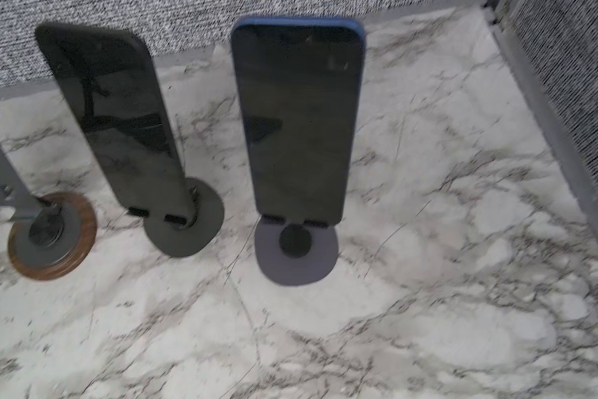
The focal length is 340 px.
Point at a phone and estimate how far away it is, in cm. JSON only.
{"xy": [299, 58], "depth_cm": 17.7}
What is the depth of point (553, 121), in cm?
40.6
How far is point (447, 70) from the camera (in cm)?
39.0
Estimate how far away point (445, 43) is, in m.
0.403
